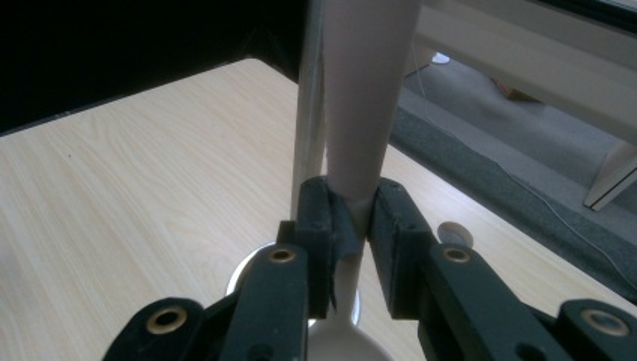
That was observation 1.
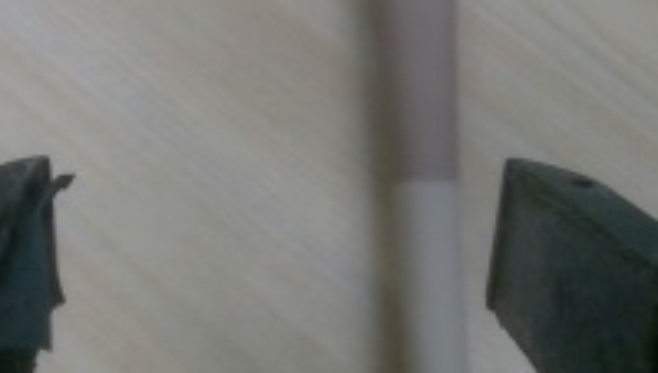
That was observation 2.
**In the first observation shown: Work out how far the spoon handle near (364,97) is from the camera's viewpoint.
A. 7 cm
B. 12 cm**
A.

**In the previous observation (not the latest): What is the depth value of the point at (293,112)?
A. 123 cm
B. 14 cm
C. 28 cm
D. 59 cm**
D.

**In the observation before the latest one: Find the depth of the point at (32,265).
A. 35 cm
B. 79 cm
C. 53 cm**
A.

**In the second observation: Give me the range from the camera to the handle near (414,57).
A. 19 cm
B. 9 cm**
A.

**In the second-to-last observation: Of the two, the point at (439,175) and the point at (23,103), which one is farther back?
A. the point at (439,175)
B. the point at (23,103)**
A.

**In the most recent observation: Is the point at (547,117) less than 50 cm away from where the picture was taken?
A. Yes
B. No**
A.

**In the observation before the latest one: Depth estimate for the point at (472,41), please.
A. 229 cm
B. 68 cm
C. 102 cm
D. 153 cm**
D.

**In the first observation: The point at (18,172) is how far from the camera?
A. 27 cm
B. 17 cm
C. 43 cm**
C.

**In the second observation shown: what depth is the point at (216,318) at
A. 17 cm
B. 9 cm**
A.

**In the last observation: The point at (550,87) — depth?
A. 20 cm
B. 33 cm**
A.

